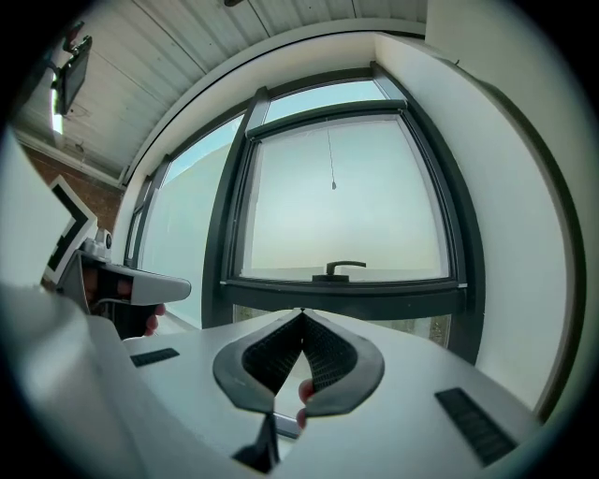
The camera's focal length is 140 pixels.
Tell me the distance from the camera to the surface at [241, 258].
a. 171 mm b. 314 mm c. 578 mm
-> c. 578 mm
I want to know how far the surface at [337, 112] is from the camera.
a. 176 mm b. 301 mm c. 883 mm d. 515 mm
-> d. 515 mm
I'd like the distance from the camera to the surface at [403, 156].
a. 103 mm b. 1003 mm c. 220 mm d. 469 mm
-> d. 469 mm
Between the surface at [251, 292] and the surface at [229, 152], how much farther out is the latter?
a. 241 mm b. 161 mm
-> b. 161 mm
How far do you reckon the surface at [229, 152] is from the surface at [343, 215]?
a. 5142 mm b. 2614 mm c. 1329 mm d. 675 mm
-> d. 675 mm
what depth is the surface at [343, 215] at
a. 878 mm b. 500 mm c. 1543 mm
-> b. 500 mm
